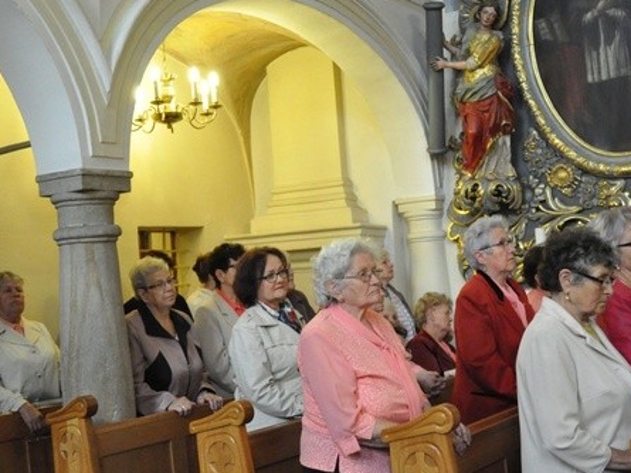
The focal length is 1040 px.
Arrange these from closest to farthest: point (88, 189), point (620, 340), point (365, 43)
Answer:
point (620, 340), point (88, 189), point (365, 43)

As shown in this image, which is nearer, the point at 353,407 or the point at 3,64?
the point at 353,407

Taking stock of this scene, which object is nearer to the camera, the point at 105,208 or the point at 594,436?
the point at 594,436

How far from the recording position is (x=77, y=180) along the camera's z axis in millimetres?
5401

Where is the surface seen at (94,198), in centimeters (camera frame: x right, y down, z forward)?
(-116, -20, 548)

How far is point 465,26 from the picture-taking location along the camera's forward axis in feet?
27.1

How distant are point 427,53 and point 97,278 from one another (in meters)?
3.97

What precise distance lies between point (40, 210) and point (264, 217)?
199 centimetres

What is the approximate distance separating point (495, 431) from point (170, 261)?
6119mm

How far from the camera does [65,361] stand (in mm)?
5424

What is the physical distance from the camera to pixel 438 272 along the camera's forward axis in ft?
27.9

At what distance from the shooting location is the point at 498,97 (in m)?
7.98

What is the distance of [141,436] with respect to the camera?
4541 mm

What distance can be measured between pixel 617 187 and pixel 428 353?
2.80m

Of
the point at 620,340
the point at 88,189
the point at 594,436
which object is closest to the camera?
the point at 594,436

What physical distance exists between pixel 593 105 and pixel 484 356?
4442mm

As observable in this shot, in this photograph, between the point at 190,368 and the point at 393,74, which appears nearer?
the point at 190,368

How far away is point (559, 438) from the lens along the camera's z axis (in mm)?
2913

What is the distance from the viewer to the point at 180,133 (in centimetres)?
938

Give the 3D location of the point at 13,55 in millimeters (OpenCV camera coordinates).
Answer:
(-1566, -937, 5437)

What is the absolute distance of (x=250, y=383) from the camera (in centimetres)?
424

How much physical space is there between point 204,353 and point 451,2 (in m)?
4.27

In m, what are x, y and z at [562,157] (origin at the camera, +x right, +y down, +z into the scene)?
(1.89, -0.60, 7.98)
